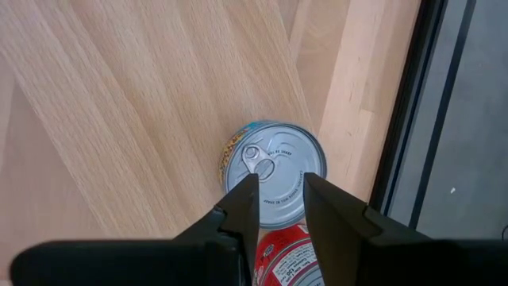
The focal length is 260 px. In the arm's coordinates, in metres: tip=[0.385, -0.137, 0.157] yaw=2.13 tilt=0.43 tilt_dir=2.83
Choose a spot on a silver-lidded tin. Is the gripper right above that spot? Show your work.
Silver-lidded tin: pixel (274, 150)
Spot straight below the gripper: (227, 157)
Error right in the picture ≈ 0.036 m
Error up in the picture ≈ 0.005 m
Picture right, in the arm's axes = (cos(yaw), sin(yaw)) = (cos(2.13), sin(2.13)) = (-0.531, 0.848)
Picture up, in the arm's axes = (-sin(yaw), cos(yaw)) = (-0.848, -0.531)
Move = error right × picture right + error up × picture up = 0.036 × (-0.531, 0.848) + 0.005 × (-0.848, -0.531) = (-0.023, 0.028) m
Goal = tip + move = (0.385, -0.137) + (-0.023, 0.028) = (0.362, -0.109) m
Length of the move = √((-0.023)² + 0.028²) = 0.036 m
Lined up (within 0.02 m)? 0.036 ≥ 0.02, so no
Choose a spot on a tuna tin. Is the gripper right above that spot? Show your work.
Tuna tin: pixel (286, 266)
Spot straight below the gripper: (227, 157)
Error right in the picture ≈ 0.041 m
Error up in the picture ≈ -0.083 m
Picture right, in the arm's axes = (cos(yaw), sin(yaw)) = (cos(2.13), sin(2.13)) = (-0.531, 0.848)
Picture up, in the arm's axes = (-sin(yaw), cos(yaw)) = (-0.848, -0.531)
Move = error right × picture right + error up × picture up = 0.041 × (-0.531, 0.848) + (-0.083) × (-0.848, -0.531) = (0.049, 0.079) m
Goal = tip + move = (0.385, -0.137) + (0.049, 0.079) = (0.434, -0.058) m
Length of the move = √(0.049² + 0.079²) = 0.093 m
Lined up (within 0.02 m)? 0.093 ≥ 0.02, so no
